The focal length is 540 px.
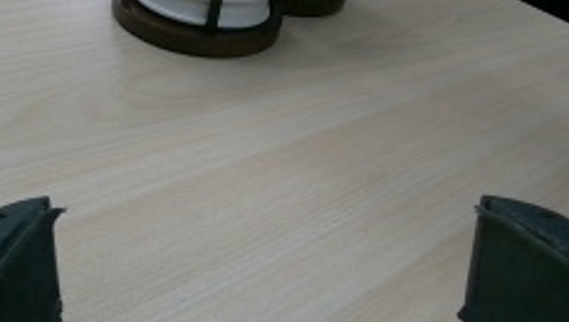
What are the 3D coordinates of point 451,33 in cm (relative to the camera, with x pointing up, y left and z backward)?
(9.7, -12.6, -43.4)

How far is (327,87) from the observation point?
1.030 ft

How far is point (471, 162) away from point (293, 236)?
12.5 cm

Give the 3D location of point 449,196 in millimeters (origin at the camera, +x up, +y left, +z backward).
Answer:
(-17, -75, -259)

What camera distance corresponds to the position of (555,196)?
28.3 cm

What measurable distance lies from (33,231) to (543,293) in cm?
7.8

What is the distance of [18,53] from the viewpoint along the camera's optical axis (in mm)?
260

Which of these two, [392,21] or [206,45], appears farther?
[392,21]

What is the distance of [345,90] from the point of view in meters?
0.317

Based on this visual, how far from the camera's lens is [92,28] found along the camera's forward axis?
0.986ft

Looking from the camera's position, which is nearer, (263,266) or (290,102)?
(263,266)

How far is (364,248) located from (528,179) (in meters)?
0.122

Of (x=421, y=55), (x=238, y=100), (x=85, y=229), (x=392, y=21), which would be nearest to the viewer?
(x=85, y=229)

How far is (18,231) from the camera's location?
0.078 m

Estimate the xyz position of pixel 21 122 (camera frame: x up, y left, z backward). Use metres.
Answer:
(0.017, 0.112, -0.218)

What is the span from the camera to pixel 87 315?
15.6 cm

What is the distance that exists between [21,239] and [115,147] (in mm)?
151

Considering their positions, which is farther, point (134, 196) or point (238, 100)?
point (238, 100)

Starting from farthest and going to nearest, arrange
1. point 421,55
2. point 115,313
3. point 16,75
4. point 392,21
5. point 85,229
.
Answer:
point 392,21
point 421,55
point 16,75
point 85,229
point 115,313

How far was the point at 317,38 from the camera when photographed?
0.365m

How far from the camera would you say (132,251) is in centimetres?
18.1

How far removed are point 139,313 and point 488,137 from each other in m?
0.229

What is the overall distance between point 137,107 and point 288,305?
123 mm
